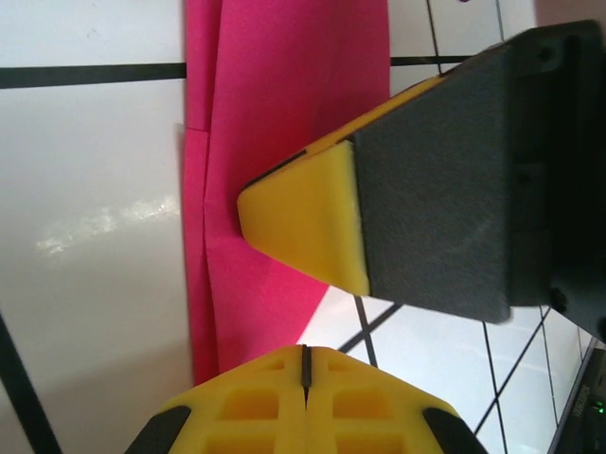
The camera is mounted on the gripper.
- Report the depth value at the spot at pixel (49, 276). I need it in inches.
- Roughly 3.0 in.
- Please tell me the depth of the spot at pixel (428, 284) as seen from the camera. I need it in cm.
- 8.3 cm from the camera.
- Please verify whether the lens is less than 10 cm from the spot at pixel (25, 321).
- Yes
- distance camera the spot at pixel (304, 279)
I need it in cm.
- 12.3 cm, roughly.
